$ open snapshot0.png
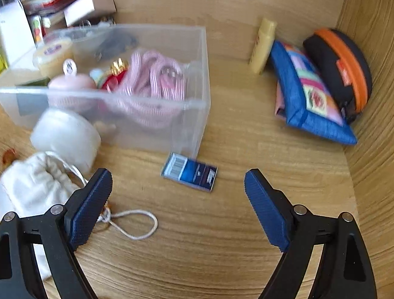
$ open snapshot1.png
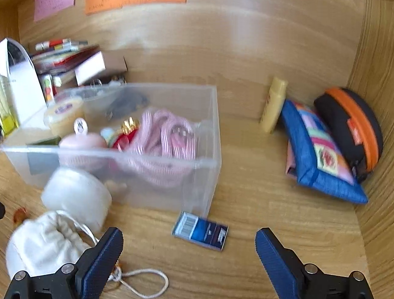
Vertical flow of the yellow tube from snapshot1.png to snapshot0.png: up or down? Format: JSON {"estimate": "up"}
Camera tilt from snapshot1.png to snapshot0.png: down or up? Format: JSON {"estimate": "down"}
